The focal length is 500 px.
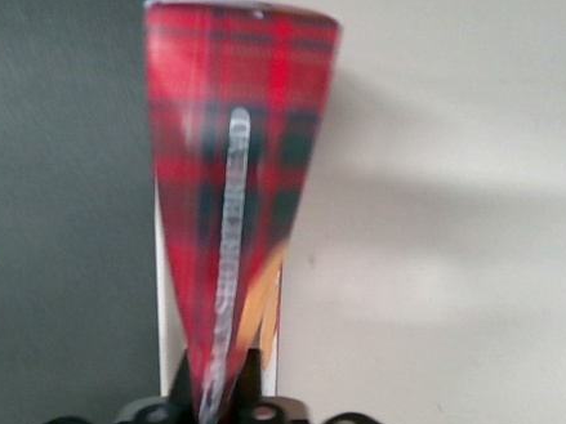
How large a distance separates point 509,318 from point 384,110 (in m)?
0.116

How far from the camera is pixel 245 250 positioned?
0.366ft

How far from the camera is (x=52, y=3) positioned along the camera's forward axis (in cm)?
19.8

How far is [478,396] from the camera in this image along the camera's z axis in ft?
0.811

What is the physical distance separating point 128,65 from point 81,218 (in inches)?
2.71

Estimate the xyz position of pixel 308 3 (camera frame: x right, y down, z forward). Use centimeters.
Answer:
(1.1, -8.6, 20.7)

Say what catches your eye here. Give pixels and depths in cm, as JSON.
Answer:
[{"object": "red cookie box", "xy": [240, 128], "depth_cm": 10.7}, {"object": "cream-white tray", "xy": [484, 155], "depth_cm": 22.6}]

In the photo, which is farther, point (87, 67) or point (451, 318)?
point (451, 318)

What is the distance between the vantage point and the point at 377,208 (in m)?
0.226

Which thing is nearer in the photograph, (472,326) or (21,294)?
(21,294)

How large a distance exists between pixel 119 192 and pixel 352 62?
0.115 metres

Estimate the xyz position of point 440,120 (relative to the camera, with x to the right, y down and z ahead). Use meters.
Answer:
(0.068, -0.040, 0.222)

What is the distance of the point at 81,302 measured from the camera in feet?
0.722

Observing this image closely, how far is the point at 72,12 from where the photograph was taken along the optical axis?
7.84 inches

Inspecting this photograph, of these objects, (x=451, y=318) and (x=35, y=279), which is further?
(x=451, y=318)

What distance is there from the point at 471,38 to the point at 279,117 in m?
0.145

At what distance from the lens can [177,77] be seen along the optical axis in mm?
105

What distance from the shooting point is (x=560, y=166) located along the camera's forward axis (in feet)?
0.758
